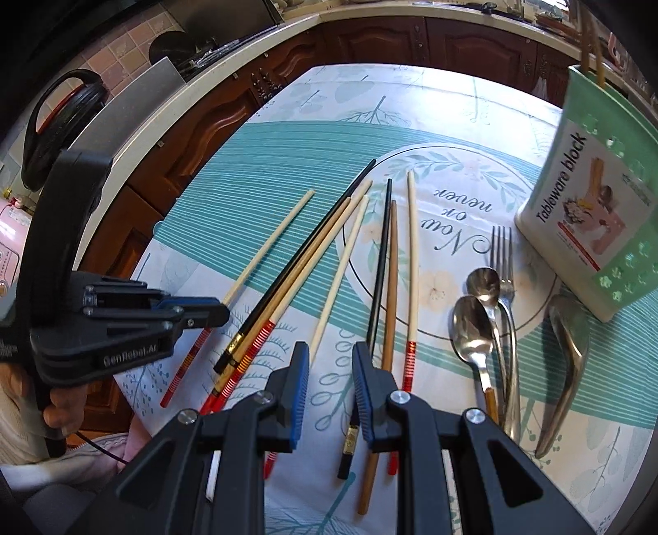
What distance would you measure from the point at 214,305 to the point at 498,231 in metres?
0.230

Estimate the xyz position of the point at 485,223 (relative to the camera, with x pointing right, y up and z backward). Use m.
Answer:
(0.125, 0.049, -0.172)

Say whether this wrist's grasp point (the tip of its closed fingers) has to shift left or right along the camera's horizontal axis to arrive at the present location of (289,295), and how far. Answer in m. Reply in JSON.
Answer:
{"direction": "left", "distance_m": 0.032}

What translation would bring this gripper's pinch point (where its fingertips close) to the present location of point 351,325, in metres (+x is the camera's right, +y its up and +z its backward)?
(0.013, 0.008, -0.039)

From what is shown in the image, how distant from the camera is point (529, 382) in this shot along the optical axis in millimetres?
120

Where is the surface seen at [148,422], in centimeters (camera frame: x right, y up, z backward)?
(-18.2, -13.9, -17.4)

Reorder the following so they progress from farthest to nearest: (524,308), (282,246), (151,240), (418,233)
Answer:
1. (151,240)
2. (282,246)
3. (418,233)
4. (524,308)

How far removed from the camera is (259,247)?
216mm

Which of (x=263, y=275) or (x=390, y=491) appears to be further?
(x=263, y=275)

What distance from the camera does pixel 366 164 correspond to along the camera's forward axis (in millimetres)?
224

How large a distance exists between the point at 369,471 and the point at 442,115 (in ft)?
1.186

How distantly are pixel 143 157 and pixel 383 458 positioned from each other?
49.7 cm

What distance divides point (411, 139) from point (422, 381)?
0.764 feet

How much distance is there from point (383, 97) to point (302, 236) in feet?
0.819

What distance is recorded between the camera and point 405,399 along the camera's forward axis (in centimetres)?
7.6

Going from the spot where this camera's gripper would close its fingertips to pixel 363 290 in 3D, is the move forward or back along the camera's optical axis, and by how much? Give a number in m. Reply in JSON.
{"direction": "forward", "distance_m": 0.047}

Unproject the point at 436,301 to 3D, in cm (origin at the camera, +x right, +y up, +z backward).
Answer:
(7.2, -1.2, -16.0)

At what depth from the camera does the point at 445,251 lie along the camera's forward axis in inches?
6.76

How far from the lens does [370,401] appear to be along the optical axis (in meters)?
0.080

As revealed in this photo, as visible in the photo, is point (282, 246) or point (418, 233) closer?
point (418, 233)

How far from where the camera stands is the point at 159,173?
34.3 centimetres

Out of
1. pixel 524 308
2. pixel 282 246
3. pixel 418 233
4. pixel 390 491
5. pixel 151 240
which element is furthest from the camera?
pixel 151 240

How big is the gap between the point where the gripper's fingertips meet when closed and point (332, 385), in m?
0.040

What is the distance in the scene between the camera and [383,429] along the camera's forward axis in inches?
2.72

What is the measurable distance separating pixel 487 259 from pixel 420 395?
0.109 m

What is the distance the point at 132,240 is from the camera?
338 mm

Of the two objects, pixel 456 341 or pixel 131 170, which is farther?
pixel 131 170
